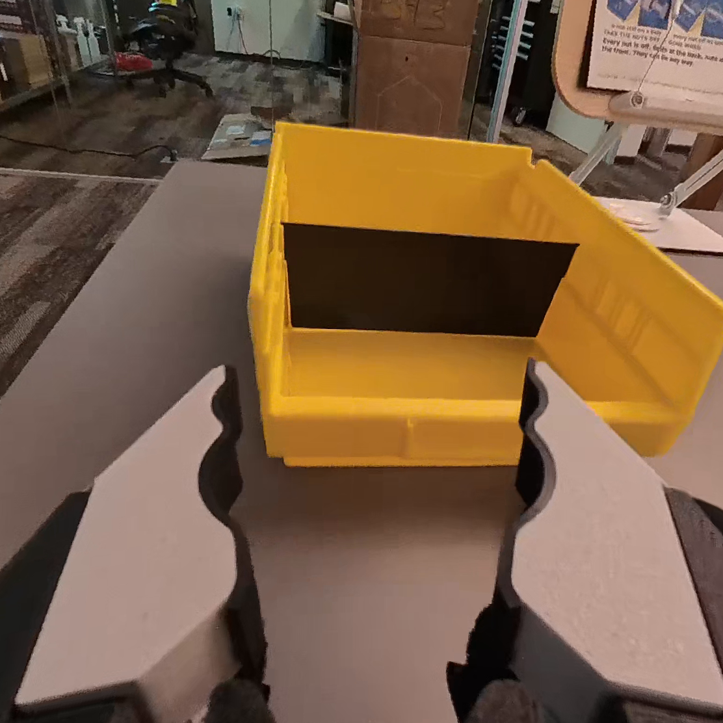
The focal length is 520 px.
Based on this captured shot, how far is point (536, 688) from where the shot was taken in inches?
2.58

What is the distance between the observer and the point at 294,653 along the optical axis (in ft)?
0.620

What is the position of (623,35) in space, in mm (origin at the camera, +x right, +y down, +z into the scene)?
(238, -291, 493)

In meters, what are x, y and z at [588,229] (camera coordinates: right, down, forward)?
(0.149, -0.084, 0.345)

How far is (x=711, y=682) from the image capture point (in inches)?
2.21

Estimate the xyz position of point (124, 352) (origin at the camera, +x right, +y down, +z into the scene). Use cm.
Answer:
(-14.8, -0.4, 33.9)

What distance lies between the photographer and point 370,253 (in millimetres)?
346

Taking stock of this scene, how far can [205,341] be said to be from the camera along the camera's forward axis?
1.171ft

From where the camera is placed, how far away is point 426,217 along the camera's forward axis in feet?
1.552

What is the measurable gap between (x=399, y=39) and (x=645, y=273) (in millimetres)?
2701

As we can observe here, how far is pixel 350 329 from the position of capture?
1.240 ft

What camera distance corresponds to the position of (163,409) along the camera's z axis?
0.977 feet

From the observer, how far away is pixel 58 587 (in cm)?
7.2
